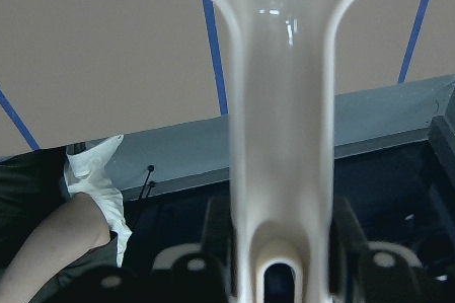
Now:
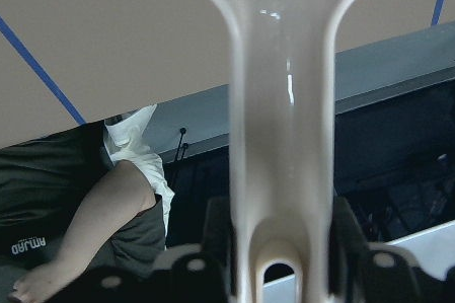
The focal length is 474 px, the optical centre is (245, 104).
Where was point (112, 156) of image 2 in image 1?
[70, 187]
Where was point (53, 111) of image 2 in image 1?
[5, 133]
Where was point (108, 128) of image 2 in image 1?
[70, 157]
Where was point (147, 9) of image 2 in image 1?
[113, 38]
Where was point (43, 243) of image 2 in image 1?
out of view
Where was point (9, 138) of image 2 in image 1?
out of view
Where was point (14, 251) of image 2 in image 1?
out of view
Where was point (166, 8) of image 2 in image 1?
[133, 39]
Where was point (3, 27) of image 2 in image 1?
out of view
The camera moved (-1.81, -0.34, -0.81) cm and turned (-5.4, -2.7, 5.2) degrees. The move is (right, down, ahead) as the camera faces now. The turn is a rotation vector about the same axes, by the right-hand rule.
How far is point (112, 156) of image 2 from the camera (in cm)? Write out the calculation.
Same point in image 1: (70, 187)
Lens distortion: small
Corrected for the turn = (70, 187) rotated by (5.4, 2.7, -5.2) degrees = (103, 155)
Disparity in x = 103 - 112 = -9 px, too small to triangulate
Depth by eye: about 107.5 cm
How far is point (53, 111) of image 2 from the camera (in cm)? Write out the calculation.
Same point in image 1: (5, 133)
Lens distortion: small
Corrected for the turn = (5, 133) rotated by (5.4, 2.7, -5.2) degrees = (35, 108)
Disparity in x = 35 - 53 = -18 px
Pixels from centre = 35 - 245 = -210 px
Depth = (focal length * move right - pixels from centre * move ahead) / disparity = (474 * (-1.81) - (-210) * (-0.81)) / (-18) = (-857.94 - 170.1) / (-18) = -1028.04 / (-18) = 57.1 cm
